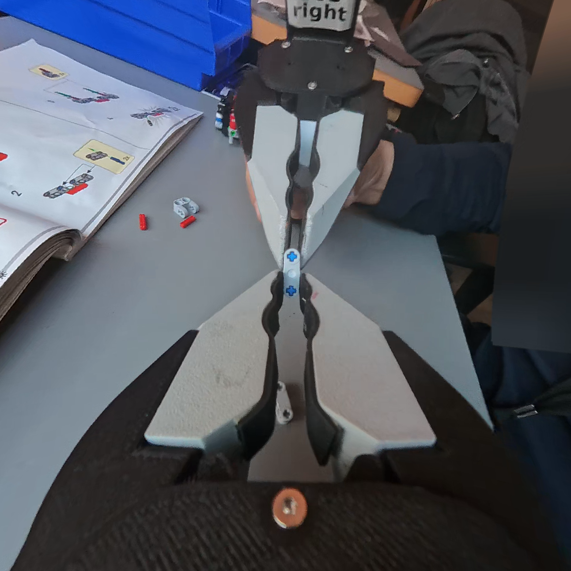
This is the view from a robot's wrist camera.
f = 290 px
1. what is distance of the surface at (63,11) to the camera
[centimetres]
Estimated at 38.3 centimetres.
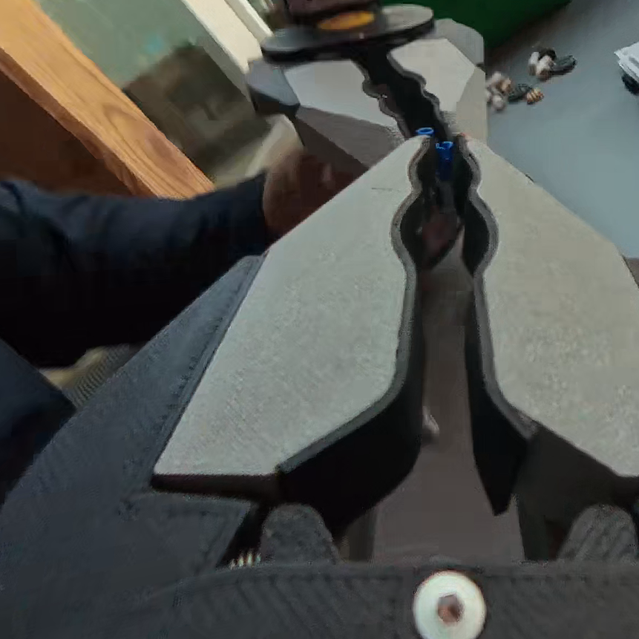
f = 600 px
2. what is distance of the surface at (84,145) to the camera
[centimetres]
Estimated at 97.0 centimetres.
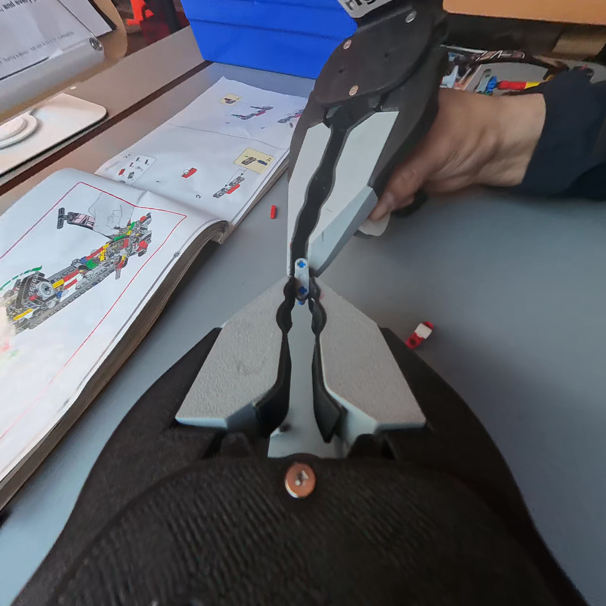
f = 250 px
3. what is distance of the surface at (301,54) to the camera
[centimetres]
Estimated at 37.0 centimetres.
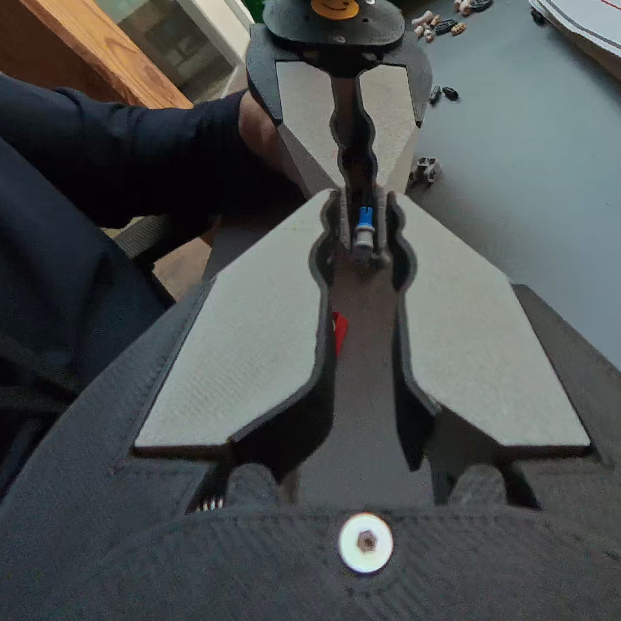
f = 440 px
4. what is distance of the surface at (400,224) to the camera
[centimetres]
Estimated at 11.3 centimetres.
